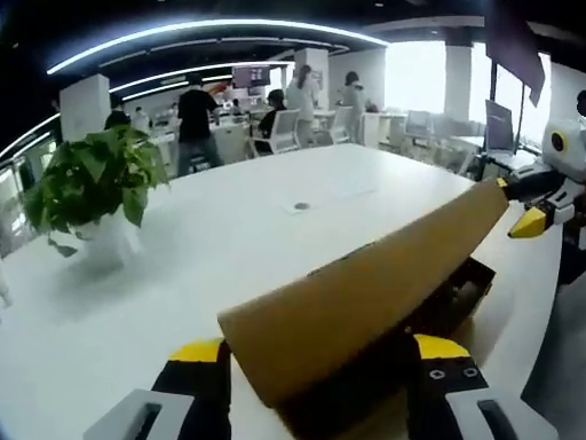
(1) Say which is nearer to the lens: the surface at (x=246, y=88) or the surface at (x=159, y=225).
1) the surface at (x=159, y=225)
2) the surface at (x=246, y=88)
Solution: 1)
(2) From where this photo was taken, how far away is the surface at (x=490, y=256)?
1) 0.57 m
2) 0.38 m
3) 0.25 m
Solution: 2)
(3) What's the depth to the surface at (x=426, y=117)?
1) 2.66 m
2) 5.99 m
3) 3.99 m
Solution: 3)
